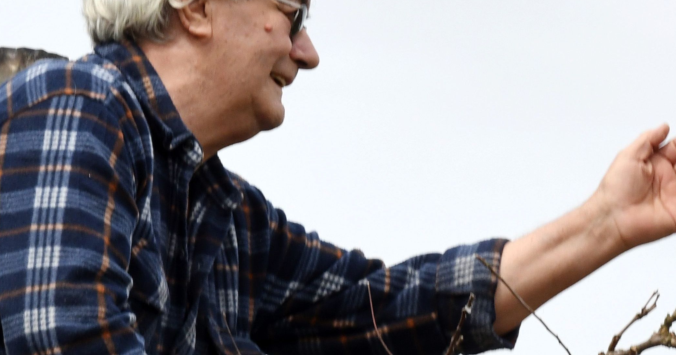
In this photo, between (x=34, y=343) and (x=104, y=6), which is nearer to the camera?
(x=34, y=343)

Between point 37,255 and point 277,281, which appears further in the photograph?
point 277,281

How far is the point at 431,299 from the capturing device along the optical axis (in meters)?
5.91

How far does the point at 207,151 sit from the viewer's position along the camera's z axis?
17.6ft

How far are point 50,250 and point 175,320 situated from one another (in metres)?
0.92

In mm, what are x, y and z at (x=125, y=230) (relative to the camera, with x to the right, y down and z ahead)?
(-317, 79, 4360)

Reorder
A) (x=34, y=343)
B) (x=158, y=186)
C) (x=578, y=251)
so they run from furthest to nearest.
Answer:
1. (x=578, y=251)
2. (x=158, y=186)
3. (x=34, y=343)

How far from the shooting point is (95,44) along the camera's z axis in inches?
214

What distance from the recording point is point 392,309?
5.94m

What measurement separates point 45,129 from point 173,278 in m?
0.80

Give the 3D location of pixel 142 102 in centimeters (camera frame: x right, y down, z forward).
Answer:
(-33, -13, 488)

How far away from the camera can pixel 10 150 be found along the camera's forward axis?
14.2ft

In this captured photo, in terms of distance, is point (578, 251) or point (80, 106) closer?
point (80, 106)

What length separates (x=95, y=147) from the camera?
14.3 feet

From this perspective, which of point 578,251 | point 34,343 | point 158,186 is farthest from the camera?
point 578,251

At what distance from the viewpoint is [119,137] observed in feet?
14.7

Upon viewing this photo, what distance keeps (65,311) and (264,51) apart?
132cm

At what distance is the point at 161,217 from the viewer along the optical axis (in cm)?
497

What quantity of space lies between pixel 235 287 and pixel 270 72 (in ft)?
1.34

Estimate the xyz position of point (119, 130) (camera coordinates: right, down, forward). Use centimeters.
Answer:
(-34, -7, 448)

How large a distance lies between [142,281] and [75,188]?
1.36ft

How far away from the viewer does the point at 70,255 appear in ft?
13.7

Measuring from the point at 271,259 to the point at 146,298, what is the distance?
1196 mm
